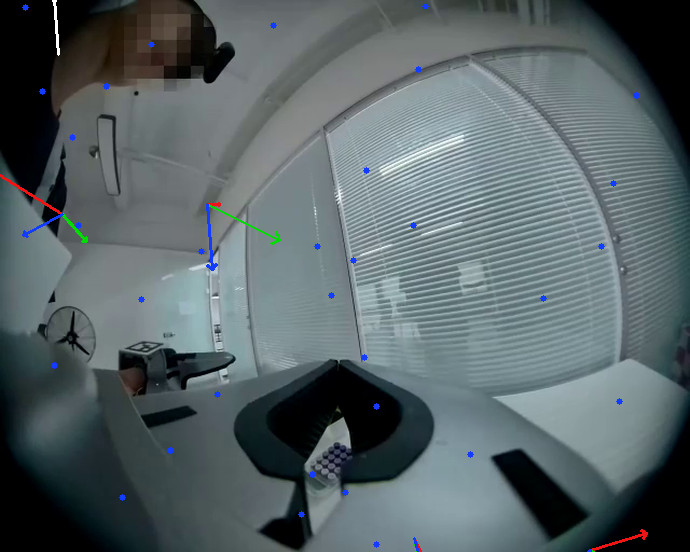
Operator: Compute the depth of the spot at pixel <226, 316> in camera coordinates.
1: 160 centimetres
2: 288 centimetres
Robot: 1
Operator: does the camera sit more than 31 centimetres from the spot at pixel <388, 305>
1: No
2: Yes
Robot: 2
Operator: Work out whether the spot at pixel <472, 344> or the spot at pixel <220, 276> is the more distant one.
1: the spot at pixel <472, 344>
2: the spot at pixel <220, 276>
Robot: 2
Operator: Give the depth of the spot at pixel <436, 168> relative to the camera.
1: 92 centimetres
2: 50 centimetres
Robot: 2
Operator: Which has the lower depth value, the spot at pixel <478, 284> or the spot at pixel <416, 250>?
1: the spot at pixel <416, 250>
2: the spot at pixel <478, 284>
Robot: 2
